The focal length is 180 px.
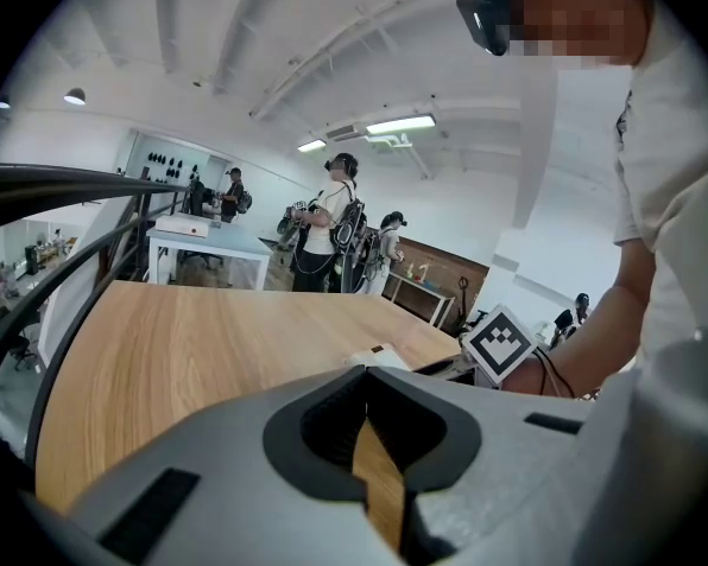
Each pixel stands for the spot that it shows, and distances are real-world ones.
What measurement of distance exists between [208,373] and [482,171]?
4.200 meters

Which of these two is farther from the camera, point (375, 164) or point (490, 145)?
point (375, 164)

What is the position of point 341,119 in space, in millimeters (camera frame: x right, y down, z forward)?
(-298, -3487, 3011)

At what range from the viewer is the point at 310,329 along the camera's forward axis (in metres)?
0.503

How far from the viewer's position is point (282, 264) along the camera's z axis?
3.750m

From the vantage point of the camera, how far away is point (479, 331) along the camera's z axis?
6.90 inches

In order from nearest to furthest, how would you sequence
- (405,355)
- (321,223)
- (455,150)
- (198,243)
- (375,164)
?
(405,355), (198,243), (321,223), (455,150), (375,164)

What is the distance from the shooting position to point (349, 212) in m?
1.291

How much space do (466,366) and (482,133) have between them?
3325 mm

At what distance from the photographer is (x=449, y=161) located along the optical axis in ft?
9.233

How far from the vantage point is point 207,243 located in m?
0.894

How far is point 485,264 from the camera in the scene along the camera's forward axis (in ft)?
8.659

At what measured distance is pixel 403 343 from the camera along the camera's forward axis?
600 mm

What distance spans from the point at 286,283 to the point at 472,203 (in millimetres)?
3555

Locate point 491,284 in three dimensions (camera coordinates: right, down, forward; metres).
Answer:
(2.183, 0.025, 2.426)

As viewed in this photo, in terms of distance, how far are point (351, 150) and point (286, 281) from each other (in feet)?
11.751

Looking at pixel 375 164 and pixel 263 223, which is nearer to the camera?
pixel 375 164

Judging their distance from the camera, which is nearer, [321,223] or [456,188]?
[321,223]

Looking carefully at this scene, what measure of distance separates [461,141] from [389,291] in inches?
125.15

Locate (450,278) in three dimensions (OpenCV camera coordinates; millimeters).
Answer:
(1776, -85, 3038)

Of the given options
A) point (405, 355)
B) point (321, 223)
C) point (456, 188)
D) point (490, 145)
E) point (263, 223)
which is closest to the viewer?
point (405, 355)

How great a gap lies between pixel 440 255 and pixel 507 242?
122.4cm

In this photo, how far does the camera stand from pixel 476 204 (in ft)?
8.817
